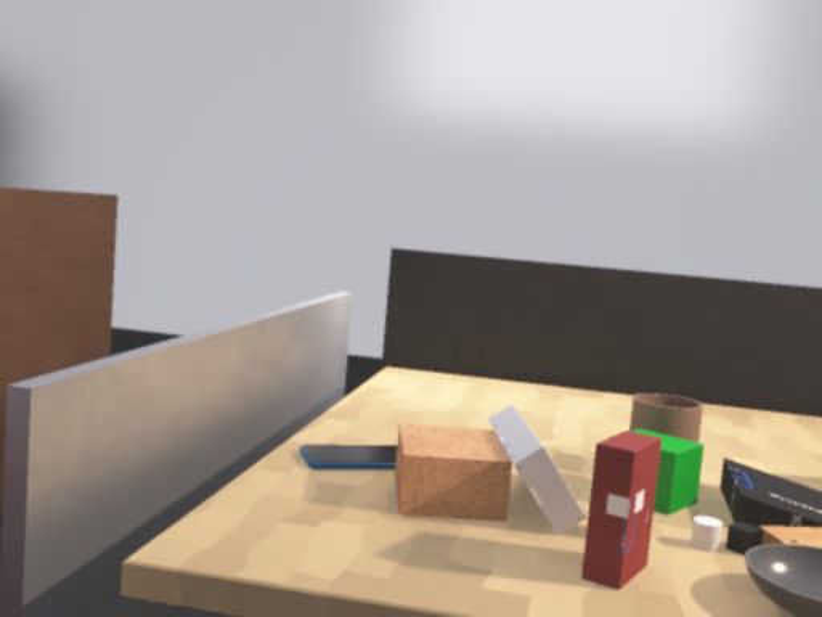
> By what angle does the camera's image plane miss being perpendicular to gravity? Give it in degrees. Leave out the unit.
84
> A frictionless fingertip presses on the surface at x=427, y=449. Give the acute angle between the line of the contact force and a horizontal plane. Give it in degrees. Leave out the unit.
89
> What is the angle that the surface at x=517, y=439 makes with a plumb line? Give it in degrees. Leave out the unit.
54
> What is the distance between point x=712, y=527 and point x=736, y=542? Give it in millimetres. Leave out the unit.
29
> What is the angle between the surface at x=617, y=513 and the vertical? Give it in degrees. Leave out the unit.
0
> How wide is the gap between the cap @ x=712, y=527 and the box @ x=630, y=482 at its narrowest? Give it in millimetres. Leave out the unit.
79
